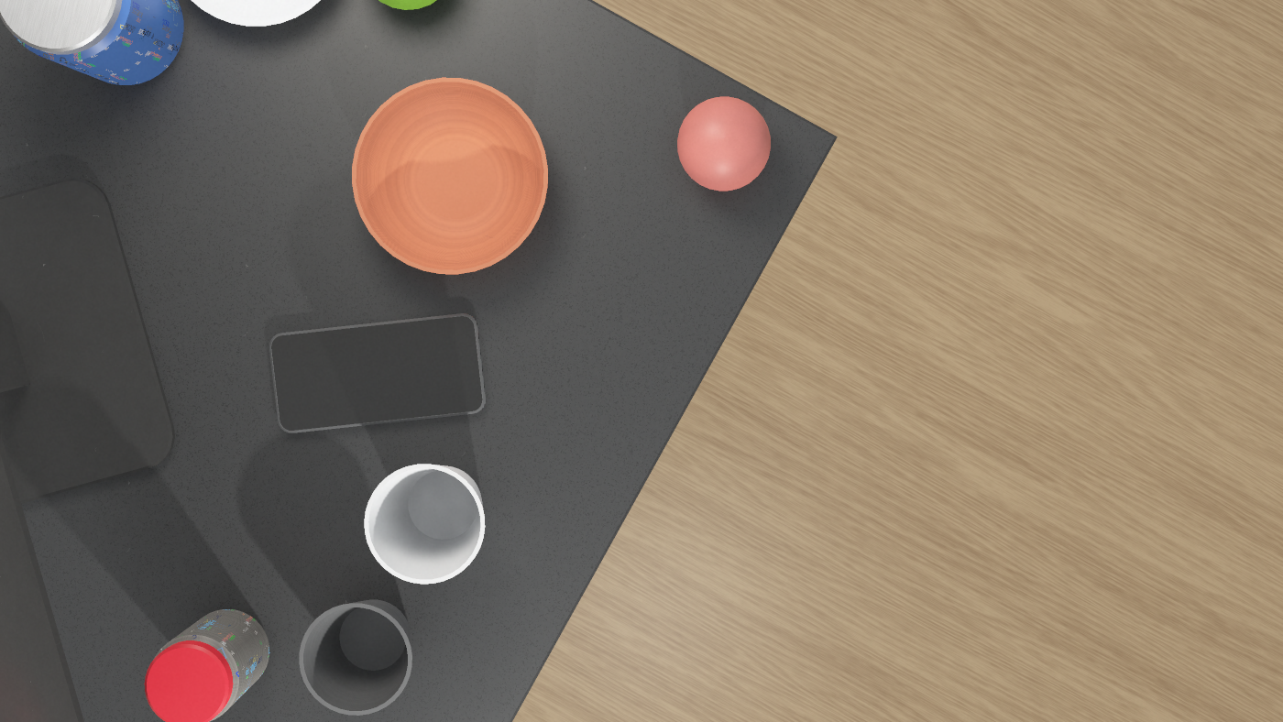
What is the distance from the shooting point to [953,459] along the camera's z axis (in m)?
2.145

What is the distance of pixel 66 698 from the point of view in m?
1.073

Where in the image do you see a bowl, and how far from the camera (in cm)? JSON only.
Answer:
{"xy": [449, 176], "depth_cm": 118.3}

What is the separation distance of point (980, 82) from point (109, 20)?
4.426ft

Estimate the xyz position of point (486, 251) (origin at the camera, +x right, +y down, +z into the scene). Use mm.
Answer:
(-112, -79, 1164)

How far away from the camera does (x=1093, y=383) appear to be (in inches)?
84.28

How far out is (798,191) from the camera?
3.894ft

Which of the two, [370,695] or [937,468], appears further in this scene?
[937,468]

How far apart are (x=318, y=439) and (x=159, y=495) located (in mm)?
126

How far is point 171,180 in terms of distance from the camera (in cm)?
118.7

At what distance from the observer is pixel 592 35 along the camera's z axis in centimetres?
118.2

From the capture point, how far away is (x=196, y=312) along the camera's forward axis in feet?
3.908

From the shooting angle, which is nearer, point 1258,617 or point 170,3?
point 170,3

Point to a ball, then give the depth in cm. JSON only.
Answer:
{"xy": [723, 143], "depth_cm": 111.9}

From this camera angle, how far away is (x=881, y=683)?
2.157 m

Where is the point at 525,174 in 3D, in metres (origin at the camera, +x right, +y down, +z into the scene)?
(-0.084, -0.135, 1.170)

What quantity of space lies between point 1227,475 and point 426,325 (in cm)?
135.4

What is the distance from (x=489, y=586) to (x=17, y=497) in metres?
0.336

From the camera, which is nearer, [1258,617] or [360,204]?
[360,204]
